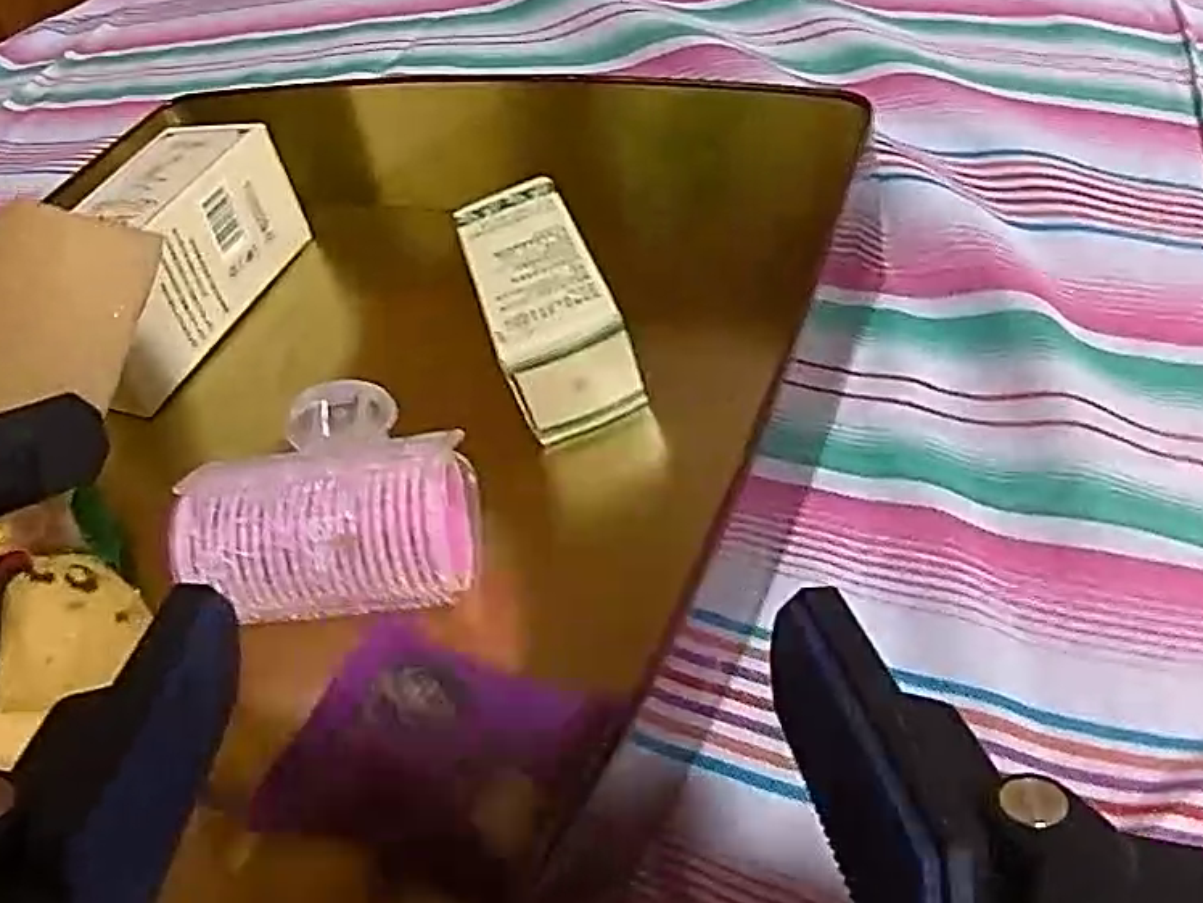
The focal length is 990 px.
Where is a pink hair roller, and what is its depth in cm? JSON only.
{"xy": [324, 531], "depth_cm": 19.8}
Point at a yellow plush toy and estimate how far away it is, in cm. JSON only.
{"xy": [10, 660], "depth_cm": 15.9}
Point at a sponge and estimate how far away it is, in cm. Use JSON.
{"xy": [42, 306], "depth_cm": 20.8}
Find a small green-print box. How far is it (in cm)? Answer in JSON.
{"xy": [557, 306], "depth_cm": 23.6}
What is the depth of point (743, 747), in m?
0.17
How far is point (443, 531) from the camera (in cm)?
19.6
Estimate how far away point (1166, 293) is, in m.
0.22
